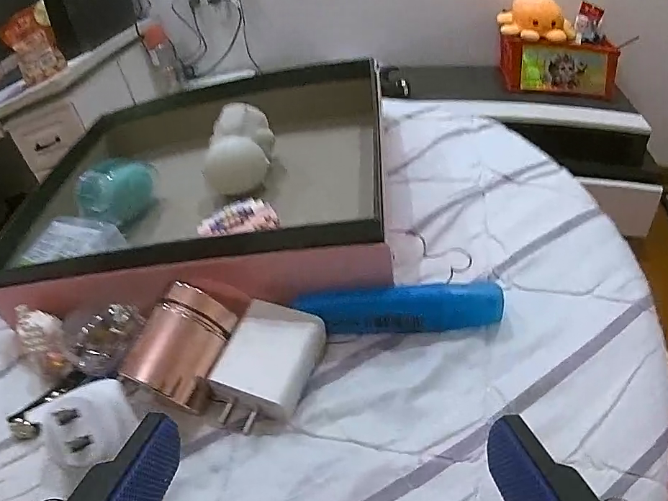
How long do you think the blue tube is? (in cm) A rough figure will do.
Answer: 9 centimeters
To pick up the white charger block seen at [265, 367], how wide is it across? (in cm) A rough figure will do.
Answer: 4 centimeters
How wide is the blue tube from the gripper's point of view? (in cm) A rough figure will do.
Answer: 2 centimeters
Measure how far the white charger block seen at [265, 367] and the copper canister seen at [185, 334] are from each other. (in cm) A rough figure will do.
Answer: 4 centimeters
